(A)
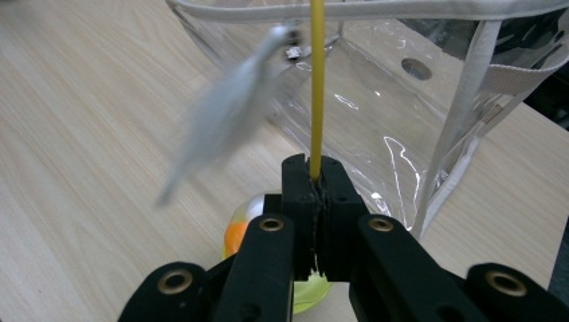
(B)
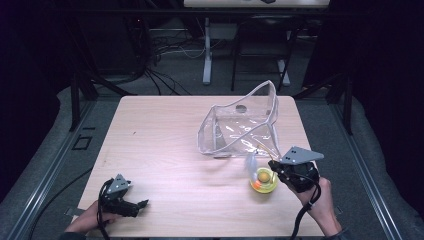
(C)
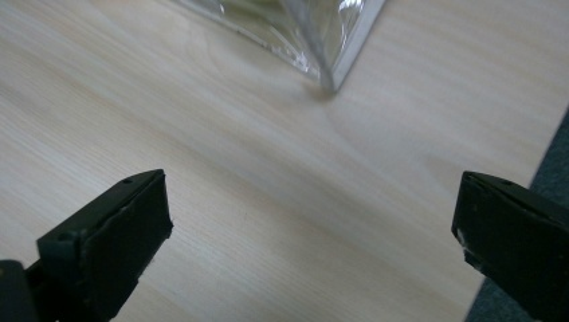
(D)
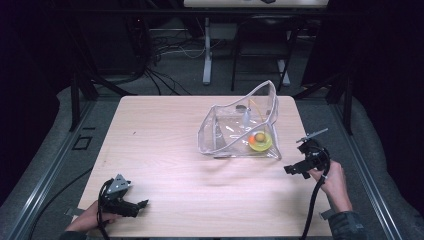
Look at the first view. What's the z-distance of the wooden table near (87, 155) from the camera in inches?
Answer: Estimated at 10.6 inches.
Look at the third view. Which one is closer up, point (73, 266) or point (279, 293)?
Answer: Point (73, 266) is nearer the lens.
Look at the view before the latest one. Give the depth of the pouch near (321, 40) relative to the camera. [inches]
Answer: It's about 7.2 inches away.
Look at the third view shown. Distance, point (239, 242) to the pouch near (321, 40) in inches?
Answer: They're about 5.2 inches apart.
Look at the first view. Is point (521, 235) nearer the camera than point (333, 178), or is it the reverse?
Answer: Should be point (333, 178).
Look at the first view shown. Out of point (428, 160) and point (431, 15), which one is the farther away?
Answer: Point (428, 160), I'd say.
